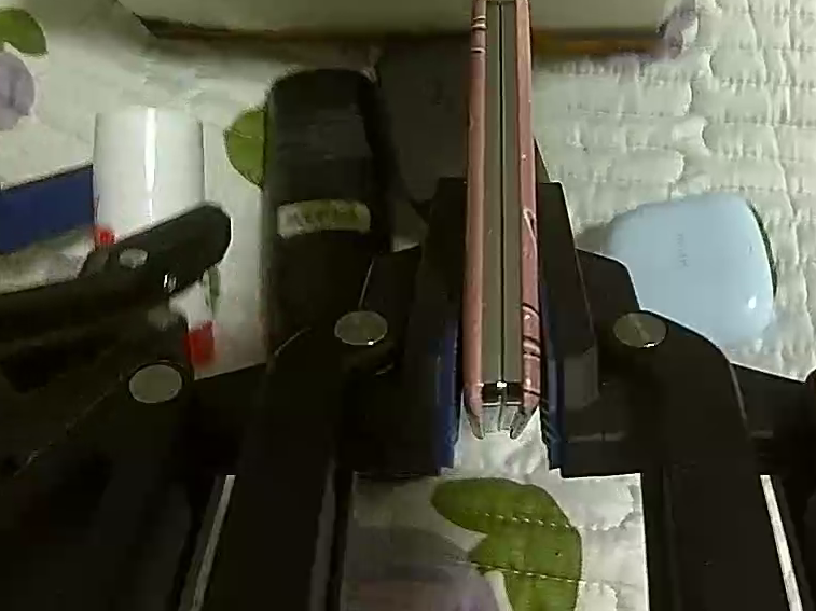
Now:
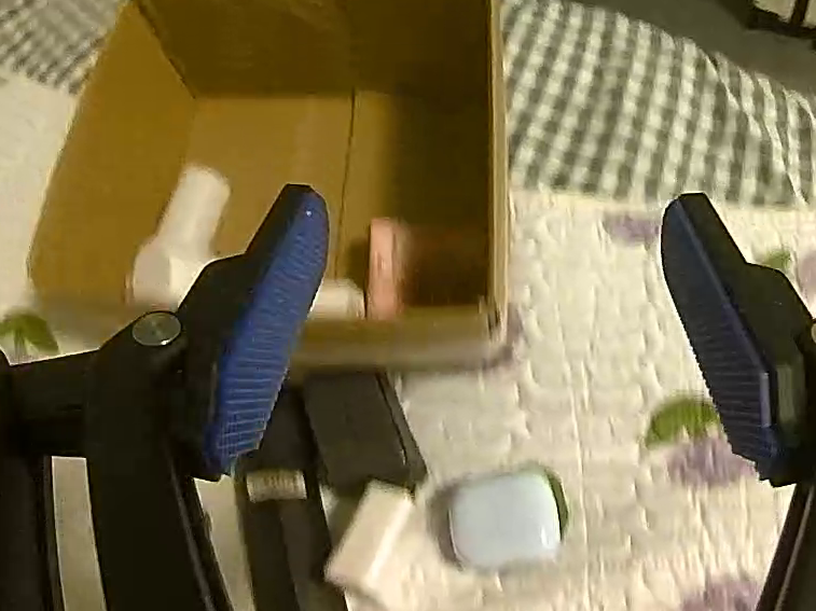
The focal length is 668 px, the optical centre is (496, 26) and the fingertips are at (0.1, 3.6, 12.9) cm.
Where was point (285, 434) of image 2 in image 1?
[347, 141]
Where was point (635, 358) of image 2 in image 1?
out of view
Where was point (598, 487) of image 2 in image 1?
out of view
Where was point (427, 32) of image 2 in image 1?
out of view
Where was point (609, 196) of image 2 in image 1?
out of view
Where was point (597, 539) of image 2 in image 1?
out of view
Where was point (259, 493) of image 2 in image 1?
[297, 231]
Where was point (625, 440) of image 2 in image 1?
out of view
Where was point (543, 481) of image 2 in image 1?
[746, 208]
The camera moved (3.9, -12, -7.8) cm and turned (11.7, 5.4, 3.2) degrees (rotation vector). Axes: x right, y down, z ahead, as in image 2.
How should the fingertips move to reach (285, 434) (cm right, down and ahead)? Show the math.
Match in image 1: (347, 141)
Lens distortion: too large to triangulate
Depth ≈ 27.6 cm
Right of the camera ≈ -10.6 cm
Down from the camera ≈ 20.5 cm
Offset = (right, down, depth) - fingertips = (-10.6, 20.5, 27.6) - (0.1, 3.6, 12.9) = (-10.7, 16.9, 14.7) cm
Is that point where the fingertips would close? no
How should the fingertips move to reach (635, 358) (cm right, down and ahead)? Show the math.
Match in image 1: out of view, so can't triangulate
Depth ≈ 30.2 cm
Right of the camera ≈ 7.0 cm
Down from the camera ≈ 16.8 cm
Offset = (right, down, depth) - fingertips = (7.0, 16.8, 30.2) - (0.1, 3.6, 12.9) = (6.9, 13.2, 17.3) cm
Is that point where the fingertips would close? no
